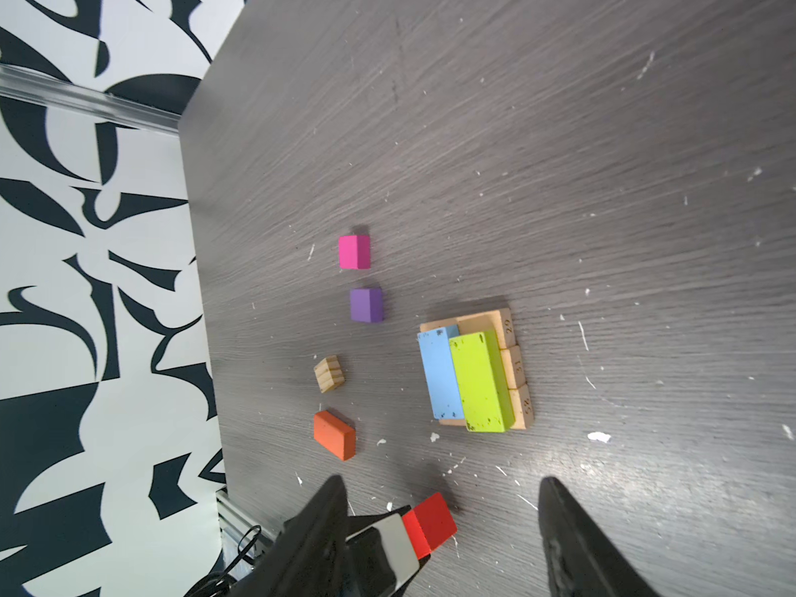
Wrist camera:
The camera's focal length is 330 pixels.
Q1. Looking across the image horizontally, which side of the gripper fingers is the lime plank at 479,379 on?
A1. right

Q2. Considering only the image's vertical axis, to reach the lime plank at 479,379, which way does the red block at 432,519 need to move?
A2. up

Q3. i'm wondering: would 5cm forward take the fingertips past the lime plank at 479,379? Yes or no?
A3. no

